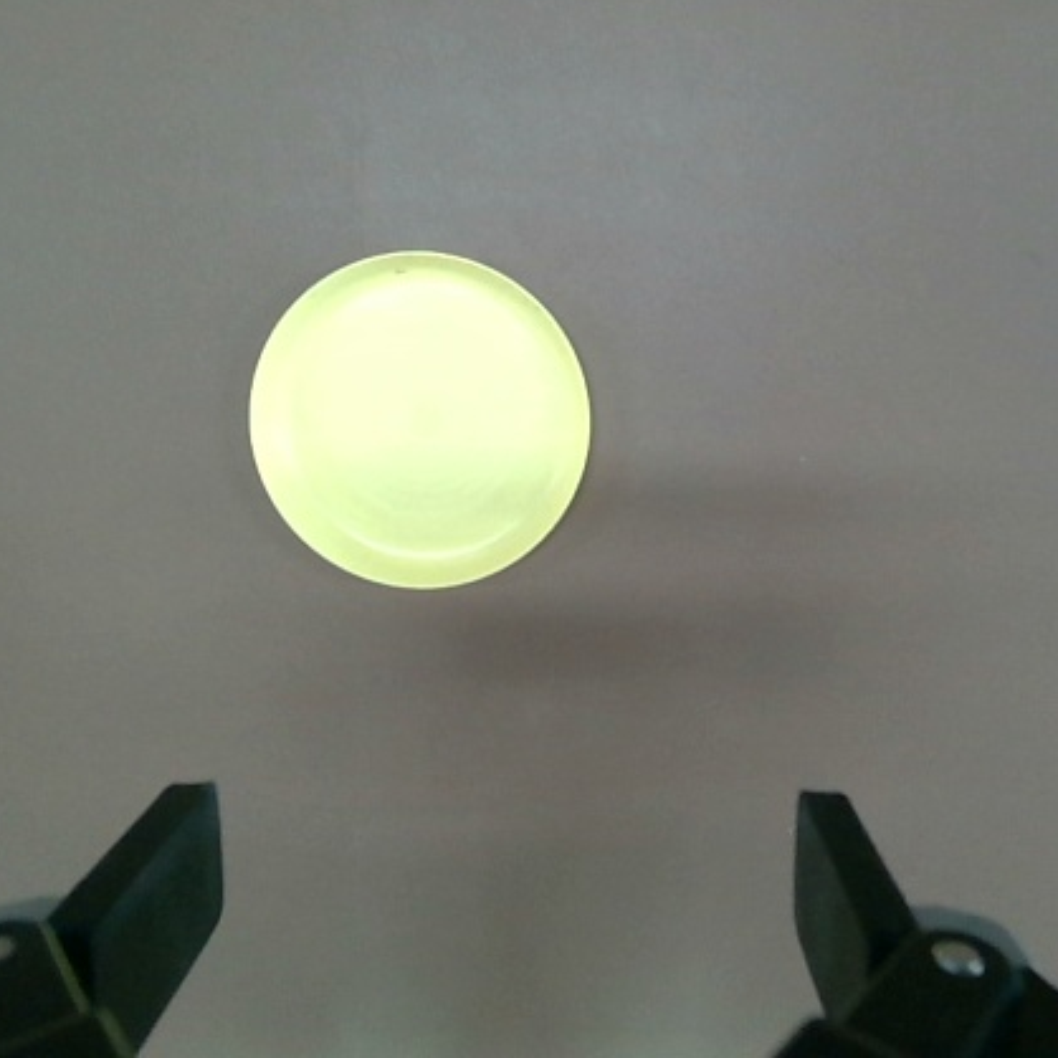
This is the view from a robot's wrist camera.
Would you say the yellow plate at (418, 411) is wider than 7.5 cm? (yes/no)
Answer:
yes
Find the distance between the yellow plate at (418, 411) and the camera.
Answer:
About 21.7 in.
